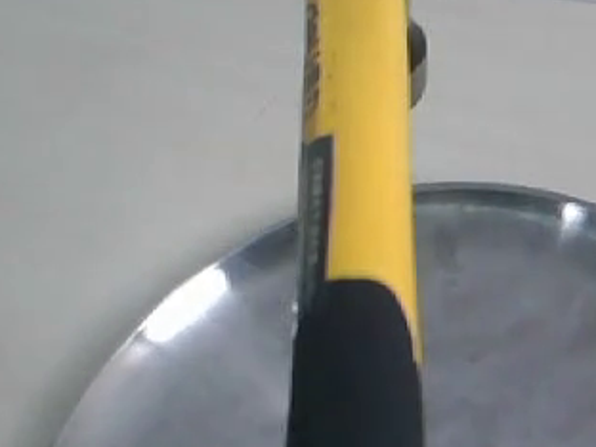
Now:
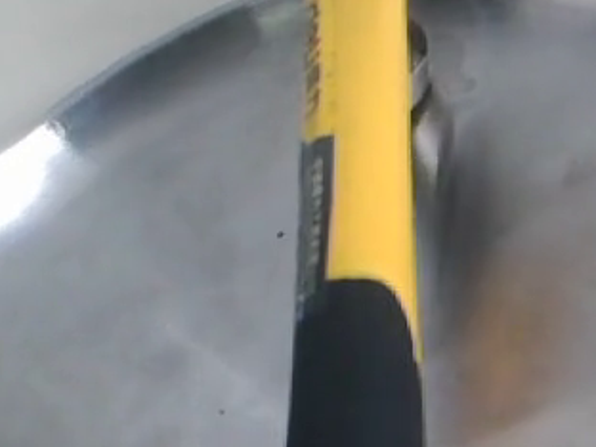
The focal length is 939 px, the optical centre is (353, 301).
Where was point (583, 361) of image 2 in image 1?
[518, 429]
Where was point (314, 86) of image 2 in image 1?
moved
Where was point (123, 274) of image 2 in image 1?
[241, 364]
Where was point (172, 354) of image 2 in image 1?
[275, 415]
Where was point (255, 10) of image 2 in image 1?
hidden
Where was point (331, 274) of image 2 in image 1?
moved
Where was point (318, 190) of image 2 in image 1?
moved
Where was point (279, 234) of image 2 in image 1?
hidden
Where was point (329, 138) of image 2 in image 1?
moved
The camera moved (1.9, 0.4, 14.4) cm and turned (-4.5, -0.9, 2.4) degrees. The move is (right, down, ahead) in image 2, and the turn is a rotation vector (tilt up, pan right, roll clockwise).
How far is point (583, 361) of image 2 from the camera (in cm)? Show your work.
Match in image 1: (518, 429)
Lens distortion: small
With the camera's turn undone = (518, 429) rotated by (4.5, 0.9, -2.4) degrees = (536, 348)
Shift in x = 536 − 583 = -47 px
Pixels from centre = 536 − 353 = 183 px
Depth = (focal length × move right − pixels from centre × move ahead) / shift = (939 × 1.9 − 183 × 14.4) / (-47) = (1784.1 − 2635.2) / (-47) = -851.1 / (-47) = 18.1 cm
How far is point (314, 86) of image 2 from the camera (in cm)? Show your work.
Match in image 1: it moved, so can't triangulate
Depth by eye ≈ 14.8 cm
